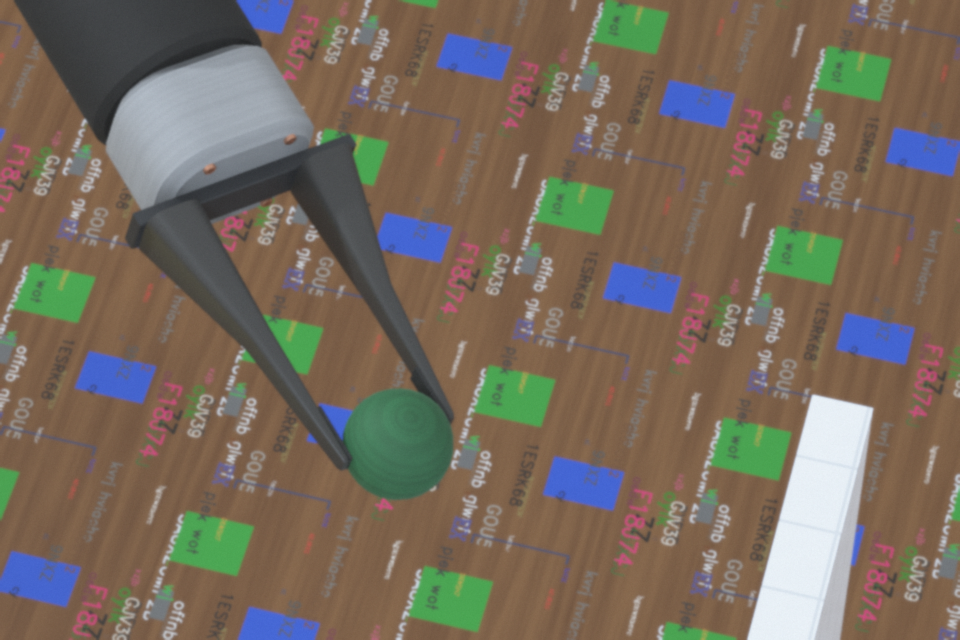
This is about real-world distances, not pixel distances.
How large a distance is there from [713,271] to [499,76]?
21.7cm

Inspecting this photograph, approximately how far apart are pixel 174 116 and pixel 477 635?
44.50 inches

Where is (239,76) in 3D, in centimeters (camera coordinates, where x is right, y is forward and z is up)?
(-8.7, 147.2, 8.8)

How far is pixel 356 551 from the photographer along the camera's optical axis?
8.479 feet

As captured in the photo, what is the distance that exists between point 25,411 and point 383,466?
1.249m

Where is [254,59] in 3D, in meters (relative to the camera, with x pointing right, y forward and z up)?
(-0.082, 1.479, 0.095)

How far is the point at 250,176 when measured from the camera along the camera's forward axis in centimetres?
147.5

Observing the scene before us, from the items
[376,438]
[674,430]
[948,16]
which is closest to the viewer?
[376,438]

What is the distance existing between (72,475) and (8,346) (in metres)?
0.111

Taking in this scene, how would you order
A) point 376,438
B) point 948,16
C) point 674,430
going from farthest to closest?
1. point 948,16
2. point 674,430
3. point 376,438

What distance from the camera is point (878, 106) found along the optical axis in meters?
2.782

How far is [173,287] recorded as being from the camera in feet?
8.855

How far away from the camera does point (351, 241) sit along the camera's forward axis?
57.92 inches

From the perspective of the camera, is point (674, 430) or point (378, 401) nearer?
point (378, 401)

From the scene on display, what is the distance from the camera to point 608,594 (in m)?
2.566

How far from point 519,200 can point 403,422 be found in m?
1.321

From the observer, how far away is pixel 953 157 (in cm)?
275.7

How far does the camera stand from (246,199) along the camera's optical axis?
4.862 ft

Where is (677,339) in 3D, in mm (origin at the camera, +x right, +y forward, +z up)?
(130, 2675, -13)

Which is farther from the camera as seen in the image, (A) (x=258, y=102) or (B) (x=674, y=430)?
(B) (x=674, y=430)

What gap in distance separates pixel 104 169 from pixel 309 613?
1.237ft

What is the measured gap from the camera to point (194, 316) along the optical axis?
268.6 cm
